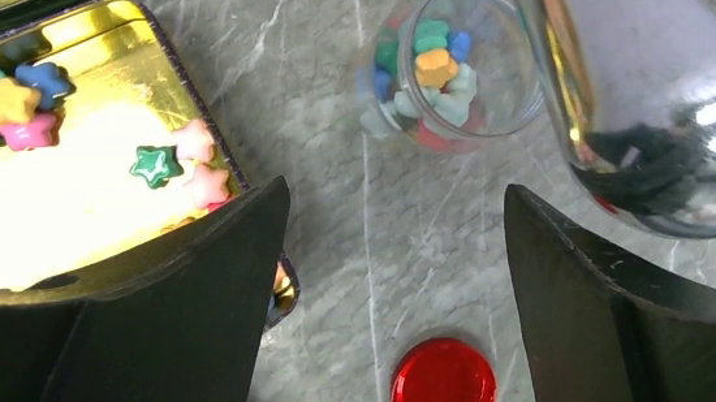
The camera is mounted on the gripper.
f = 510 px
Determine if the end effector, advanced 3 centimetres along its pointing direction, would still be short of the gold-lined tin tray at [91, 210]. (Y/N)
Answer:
Y
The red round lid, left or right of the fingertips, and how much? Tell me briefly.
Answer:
Roughly 2.3 centimetres right.
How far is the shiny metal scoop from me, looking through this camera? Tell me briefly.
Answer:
Depth: 9.7 centimetres.
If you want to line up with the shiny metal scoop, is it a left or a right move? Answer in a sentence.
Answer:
I'm going with right.
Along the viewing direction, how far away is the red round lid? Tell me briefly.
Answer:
Roughly 30.9 centimetres from the viewpoint.
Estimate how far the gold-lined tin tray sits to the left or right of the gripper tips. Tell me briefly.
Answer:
Maybe 16.1 centimetres left.
